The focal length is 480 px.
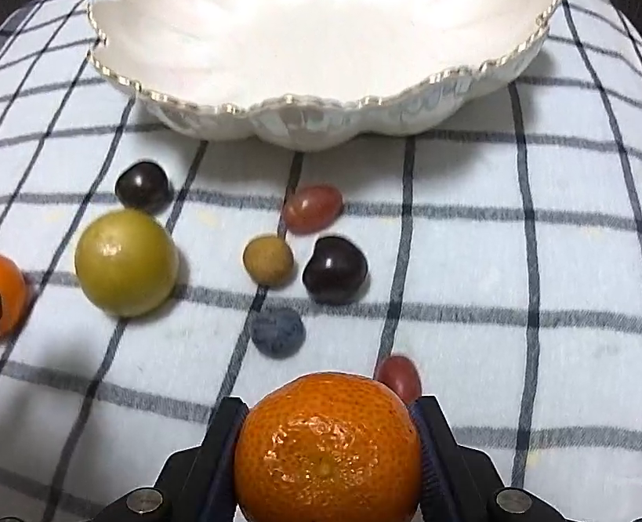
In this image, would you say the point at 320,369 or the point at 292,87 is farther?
the point at 292,87

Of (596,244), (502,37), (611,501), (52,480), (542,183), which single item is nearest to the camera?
(611,501)

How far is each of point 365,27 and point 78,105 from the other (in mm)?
207

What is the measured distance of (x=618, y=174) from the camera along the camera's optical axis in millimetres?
226

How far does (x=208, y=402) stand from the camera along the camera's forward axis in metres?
0.193

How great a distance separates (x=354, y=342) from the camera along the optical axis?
0.662 ft

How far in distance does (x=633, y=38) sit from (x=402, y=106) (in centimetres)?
27.0

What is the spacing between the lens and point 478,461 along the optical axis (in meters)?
0.084

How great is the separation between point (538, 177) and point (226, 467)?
215 millimetres

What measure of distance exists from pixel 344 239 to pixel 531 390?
10.2cm

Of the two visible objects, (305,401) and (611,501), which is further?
(611,501)

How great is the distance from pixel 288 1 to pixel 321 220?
0.207m

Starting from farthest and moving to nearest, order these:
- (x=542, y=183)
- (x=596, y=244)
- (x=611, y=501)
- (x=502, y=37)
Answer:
(x=502, y=37) → (x=542, y=183) → (x=596, y=244) → (x=611, y=501)

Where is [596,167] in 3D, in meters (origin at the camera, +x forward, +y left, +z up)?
(0.231, -0.151, 0.053)

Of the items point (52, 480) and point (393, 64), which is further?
point (393, 64)

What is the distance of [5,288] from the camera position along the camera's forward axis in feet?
0.674

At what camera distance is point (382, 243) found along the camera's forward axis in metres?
0.225

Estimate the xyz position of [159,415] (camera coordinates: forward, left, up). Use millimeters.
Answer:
(192, 69, -65)

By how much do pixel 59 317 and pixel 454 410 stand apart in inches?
7.63

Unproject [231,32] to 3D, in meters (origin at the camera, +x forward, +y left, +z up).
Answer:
(0.314, 0.064, 0.163)

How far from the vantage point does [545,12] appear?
0.217 m

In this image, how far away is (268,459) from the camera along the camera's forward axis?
0.089 metres

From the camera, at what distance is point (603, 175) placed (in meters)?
0.228
